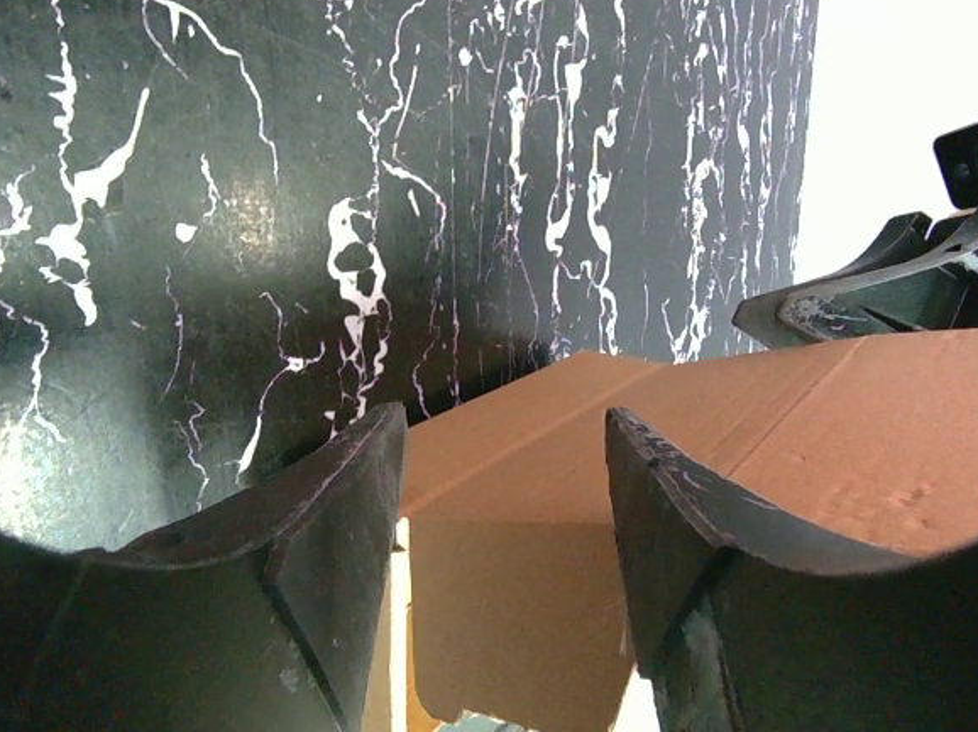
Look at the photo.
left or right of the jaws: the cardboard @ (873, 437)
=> right
